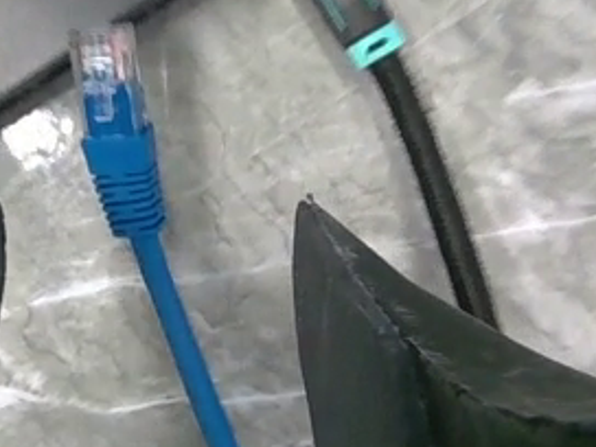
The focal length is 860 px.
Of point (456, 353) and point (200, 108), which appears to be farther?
point (200, 108)

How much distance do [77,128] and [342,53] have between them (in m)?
0.062

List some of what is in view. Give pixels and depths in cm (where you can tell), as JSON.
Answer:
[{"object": "teal band", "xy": [377, 47]}, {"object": "blue plug", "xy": [110, 115], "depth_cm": 16.0}]

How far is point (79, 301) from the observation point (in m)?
0.197

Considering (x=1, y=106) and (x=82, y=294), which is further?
(x=82, y=294)

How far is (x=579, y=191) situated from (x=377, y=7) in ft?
0.205

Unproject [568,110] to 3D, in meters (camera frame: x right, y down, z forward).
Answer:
(0.058, -0.025, 0.196)

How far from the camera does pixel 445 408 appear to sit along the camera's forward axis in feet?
0.231

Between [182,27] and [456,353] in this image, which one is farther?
[182,27]

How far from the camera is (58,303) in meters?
0.196

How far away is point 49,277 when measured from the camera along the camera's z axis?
0.195 m

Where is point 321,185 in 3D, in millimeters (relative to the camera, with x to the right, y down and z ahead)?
(5, -9, 195)

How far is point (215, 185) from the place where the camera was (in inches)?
7.65

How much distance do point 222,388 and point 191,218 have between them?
4.0 cm

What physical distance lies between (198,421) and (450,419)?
136mm

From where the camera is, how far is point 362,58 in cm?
17.5

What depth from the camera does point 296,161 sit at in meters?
0.194

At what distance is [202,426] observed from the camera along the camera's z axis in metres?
0.190
